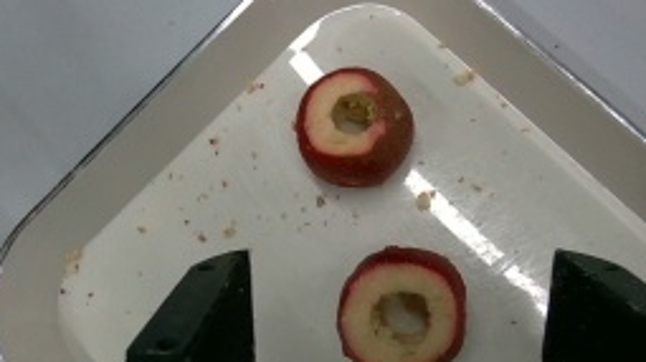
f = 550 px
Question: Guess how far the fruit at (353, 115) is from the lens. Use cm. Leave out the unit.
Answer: 13

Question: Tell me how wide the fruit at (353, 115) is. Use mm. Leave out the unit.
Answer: 29

